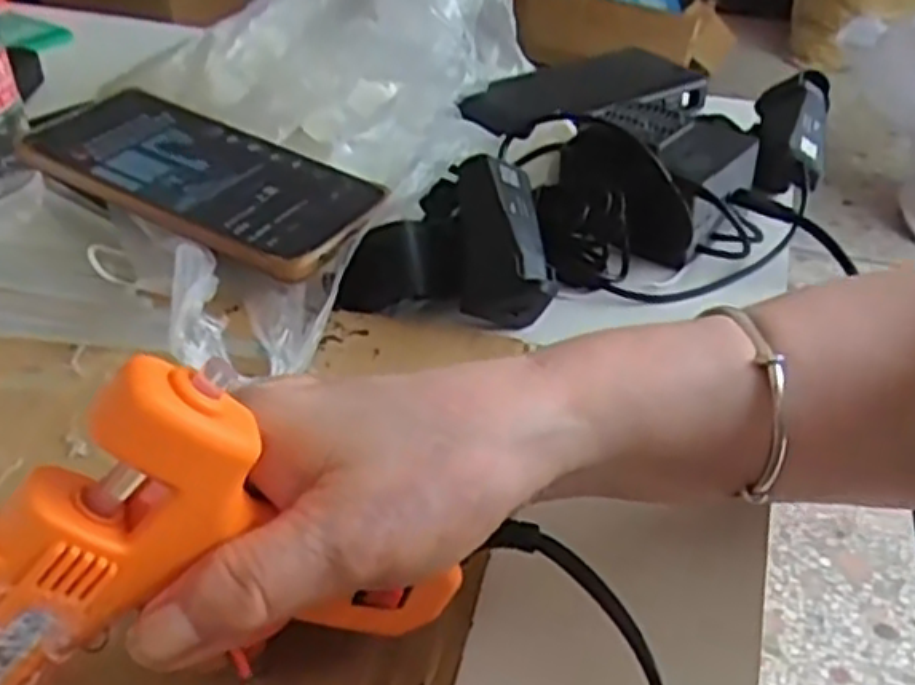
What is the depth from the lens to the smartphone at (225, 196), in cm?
44.9
